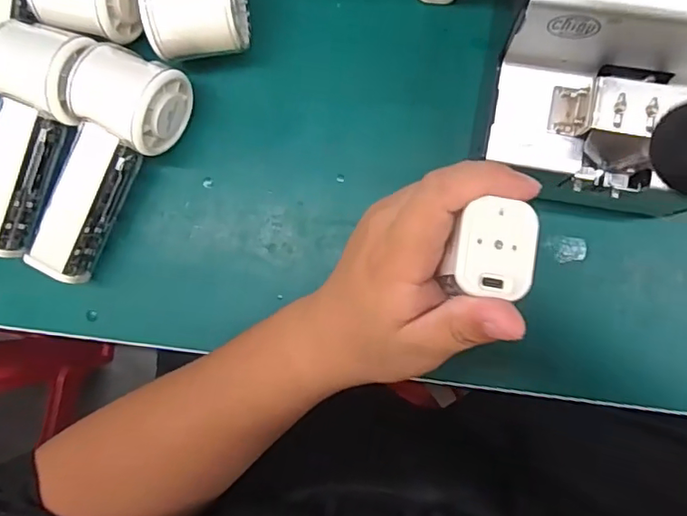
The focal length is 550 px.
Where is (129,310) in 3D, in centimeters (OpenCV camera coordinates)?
(-15.0, 3.5, 39.3)

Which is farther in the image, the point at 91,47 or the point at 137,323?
the point at 137,323

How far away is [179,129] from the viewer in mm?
378

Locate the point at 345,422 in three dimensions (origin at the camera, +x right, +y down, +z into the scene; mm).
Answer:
(2, 124, 430)

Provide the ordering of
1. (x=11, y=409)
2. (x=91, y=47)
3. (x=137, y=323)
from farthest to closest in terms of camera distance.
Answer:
(x=11, y=409) → (x=137, y=323) → (x=91, y=47)

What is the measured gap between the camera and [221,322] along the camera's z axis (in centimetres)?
38.5

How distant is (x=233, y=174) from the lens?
381 mm

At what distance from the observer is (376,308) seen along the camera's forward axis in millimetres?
246

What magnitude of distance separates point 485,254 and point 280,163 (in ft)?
0.666

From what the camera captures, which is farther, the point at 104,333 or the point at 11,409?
the point at 11,409

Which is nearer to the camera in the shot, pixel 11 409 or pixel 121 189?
pixel 121 189

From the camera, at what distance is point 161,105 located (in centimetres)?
34.5

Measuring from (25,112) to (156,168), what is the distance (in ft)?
0.290

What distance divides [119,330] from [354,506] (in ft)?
0.650

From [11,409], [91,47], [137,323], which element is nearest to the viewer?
[91,47]

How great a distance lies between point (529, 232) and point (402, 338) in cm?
6.9

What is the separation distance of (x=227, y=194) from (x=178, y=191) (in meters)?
0.034

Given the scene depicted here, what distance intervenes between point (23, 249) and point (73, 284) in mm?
42

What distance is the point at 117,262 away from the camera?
38.4cm

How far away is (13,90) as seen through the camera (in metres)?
0.354

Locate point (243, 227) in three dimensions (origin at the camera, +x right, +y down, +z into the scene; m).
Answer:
(-0.068, -0.022, 0.379)

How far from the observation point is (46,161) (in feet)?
1.217

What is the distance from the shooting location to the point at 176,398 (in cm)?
31.2
